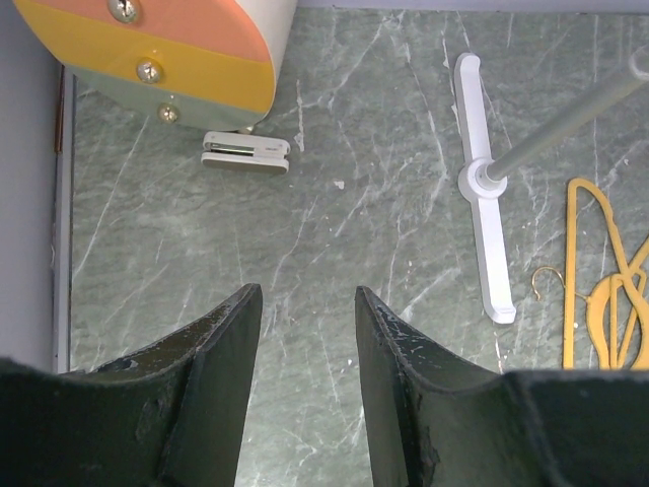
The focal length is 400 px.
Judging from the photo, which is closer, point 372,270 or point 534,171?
point 372,270

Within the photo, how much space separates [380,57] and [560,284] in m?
0.401

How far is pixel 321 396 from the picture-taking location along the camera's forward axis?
0.462 metres

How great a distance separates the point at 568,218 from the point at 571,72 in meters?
0.240

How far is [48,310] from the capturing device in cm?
45.3

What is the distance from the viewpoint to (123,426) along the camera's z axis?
0.056 m

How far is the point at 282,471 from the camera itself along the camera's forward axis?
17.35 inches

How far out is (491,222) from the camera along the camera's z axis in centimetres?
51.5

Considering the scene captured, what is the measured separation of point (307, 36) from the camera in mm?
555

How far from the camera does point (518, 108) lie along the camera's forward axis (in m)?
0.580

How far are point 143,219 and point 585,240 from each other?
588 millimetres

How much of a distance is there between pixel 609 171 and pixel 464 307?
315mm

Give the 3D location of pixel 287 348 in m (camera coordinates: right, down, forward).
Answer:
(-0.042, 0.120, 0.468)

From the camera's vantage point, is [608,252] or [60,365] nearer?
[60,365]

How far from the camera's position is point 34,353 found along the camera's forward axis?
16.65 inches

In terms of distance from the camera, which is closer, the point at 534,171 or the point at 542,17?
the point at 534,171

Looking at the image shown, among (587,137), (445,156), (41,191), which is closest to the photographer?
(41,191)

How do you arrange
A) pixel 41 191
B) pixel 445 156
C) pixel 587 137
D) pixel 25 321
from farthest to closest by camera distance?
pixel 587 137 > pixel 445 156 > pixel 41 191 > pixel 25 321

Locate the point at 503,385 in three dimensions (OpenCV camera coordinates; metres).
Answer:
(0.017, 0.013, 0.037)

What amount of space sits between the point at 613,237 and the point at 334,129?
41.9 cm

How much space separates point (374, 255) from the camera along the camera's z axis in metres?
0.505

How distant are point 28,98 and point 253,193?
0.272 metres

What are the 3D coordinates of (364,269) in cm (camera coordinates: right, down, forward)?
(5.1, 2.9, 50.0)
